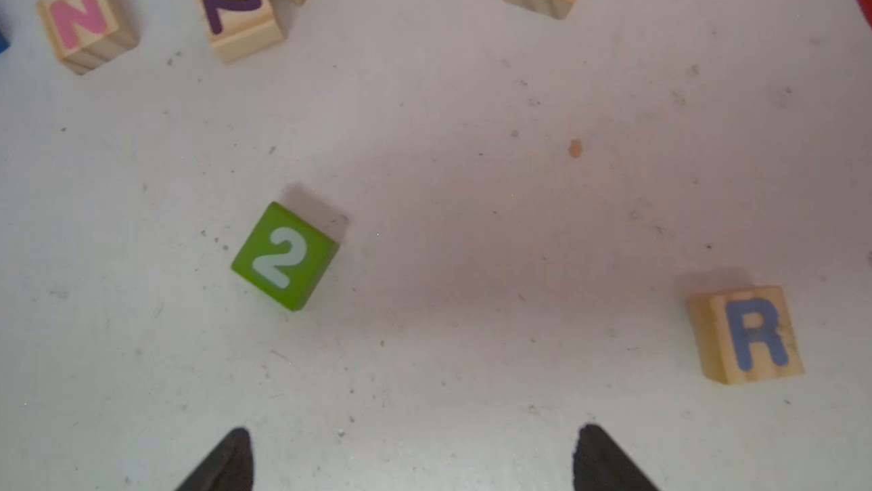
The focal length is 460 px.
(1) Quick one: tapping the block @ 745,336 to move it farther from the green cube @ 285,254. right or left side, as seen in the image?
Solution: left
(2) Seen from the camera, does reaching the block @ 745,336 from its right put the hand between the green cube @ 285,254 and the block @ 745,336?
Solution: no
